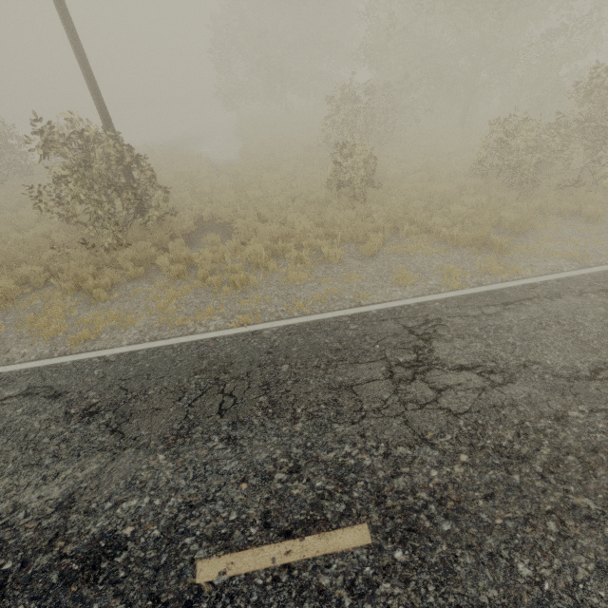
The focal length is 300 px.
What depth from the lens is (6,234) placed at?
35.9ft

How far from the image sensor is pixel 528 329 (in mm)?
5277

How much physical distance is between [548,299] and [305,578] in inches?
244

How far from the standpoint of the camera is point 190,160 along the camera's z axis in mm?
17938

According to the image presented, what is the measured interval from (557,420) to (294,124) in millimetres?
25412

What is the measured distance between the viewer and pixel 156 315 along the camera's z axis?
6.78 metres

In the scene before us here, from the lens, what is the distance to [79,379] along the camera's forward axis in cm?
521

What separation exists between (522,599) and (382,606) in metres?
1.24

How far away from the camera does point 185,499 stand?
11.6 ft

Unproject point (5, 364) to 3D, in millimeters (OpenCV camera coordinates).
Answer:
(-5755, 1162, 5855)

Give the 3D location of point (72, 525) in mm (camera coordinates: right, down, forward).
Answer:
(-2595, 2488, 3410)

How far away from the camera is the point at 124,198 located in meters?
9.04

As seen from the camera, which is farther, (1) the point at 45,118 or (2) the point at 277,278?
(1) the point at 45,118

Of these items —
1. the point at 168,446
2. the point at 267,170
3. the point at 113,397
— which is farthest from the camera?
the point at 267,170

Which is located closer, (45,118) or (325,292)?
(325,292)

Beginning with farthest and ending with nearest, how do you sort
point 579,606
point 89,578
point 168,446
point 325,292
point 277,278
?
point 277,278 > point 325,292 > point 168,446 > point 89,578 > point 579,606

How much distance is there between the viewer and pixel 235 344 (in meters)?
5.61

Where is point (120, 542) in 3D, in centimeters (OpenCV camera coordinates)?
(-196, 255, 325)

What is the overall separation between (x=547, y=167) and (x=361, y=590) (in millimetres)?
14310

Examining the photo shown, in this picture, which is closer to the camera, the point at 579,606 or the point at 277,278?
the point at 579,606

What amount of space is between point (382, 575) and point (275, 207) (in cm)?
1043

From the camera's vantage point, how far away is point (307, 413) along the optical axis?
14.1 feet

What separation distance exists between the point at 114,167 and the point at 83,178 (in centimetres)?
144
